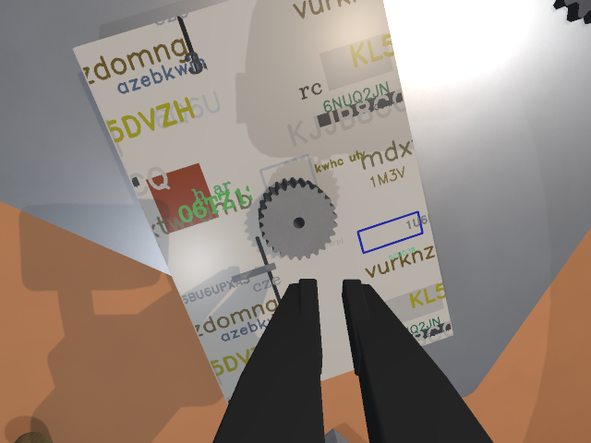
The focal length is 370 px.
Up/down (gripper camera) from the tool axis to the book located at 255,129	up
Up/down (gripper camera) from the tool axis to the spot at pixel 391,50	up
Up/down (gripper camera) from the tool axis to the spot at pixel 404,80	up
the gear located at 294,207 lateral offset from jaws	12 mm left
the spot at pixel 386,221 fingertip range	93 mm
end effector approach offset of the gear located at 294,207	58 mm
